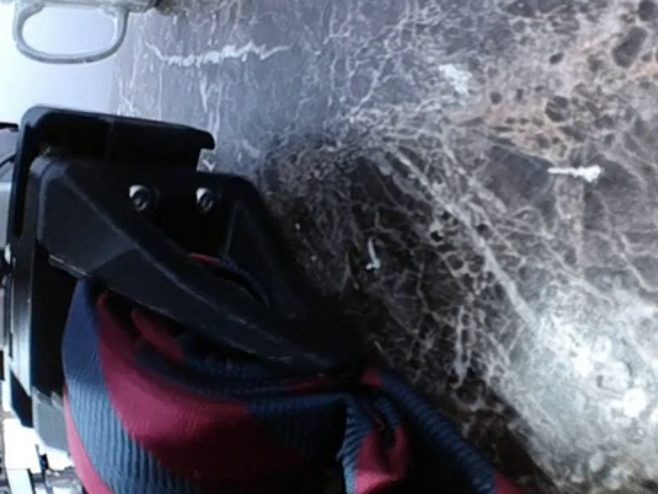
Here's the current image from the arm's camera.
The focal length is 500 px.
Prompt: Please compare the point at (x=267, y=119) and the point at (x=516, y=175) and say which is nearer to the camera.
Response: the point at (x=516, y=175)

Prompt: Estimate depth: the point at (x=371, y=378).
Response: 3.6 in

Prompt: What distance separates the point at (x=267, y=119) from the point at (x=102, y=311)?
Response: 3.2 in

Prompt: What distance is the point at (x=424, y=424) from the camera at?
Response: 3.1 in

